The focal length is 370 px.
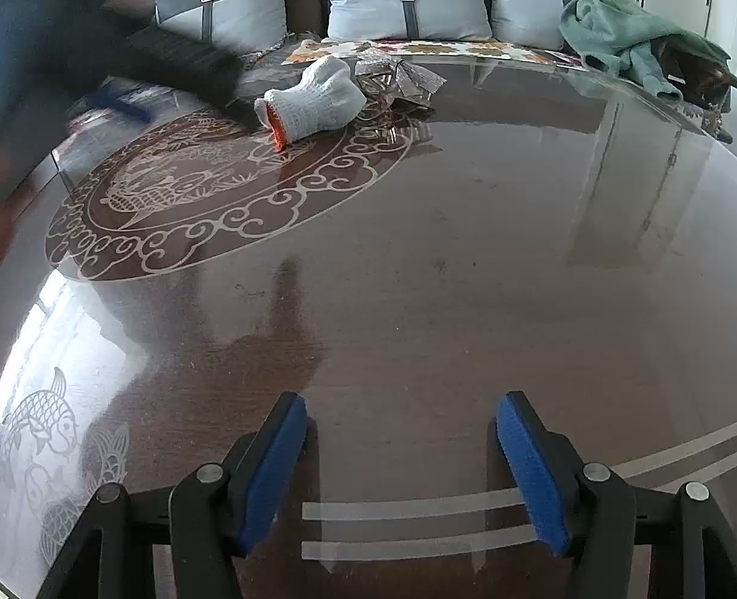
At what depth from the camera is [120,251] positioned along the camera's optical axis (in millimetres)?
207

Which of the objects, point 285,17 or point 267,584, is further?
point 285,17

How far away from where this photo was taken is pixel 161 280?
0.600 ft

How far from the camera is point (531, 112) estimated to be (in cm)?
31.7

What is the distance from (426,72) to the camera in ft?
0.901

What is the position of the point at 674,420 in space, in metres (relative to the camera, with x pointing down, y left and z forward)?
(0.049, -0.122, 0.106)

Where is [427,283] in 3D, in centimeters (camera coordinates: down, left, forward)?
(-0.7, -2.6, 16.6)

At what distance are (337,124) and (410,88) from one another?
0.236 feet

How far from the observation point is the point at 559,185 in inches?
8.66

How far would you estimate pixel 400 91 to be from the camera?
0.286m

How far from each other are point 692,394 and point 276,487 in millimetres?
166

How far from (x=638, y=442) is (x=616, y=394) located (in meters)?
0.022

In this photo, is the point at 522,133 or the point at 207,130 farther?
the point at 207,130

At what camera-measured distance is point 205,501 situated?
0.212 ft

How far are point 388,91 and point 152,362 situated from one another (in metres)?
0.275

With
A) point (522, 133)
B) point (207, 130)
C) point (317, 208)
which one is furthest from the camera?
point (207, 130)

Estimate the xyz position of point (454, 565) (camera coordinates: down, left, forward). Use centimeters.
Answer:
(8.0, -2.4, 8.8)

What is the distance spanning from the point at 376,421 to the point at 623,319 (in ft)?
0.399

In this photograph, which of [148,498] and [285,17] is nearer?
[148,498]

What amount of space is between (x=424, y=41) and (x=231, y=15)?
69.4cm

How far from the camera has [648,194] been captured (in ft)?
0.704

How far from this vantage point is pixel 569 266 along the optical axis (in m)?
0.167

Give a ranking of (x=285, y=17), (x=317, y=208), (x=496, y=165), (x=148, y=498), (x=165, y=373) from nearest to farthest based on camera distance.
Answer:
(x=148, y=498) → (x=165, y=373) → (x=317, y=208) → (x=496, y=165) → (x=285, y=17)
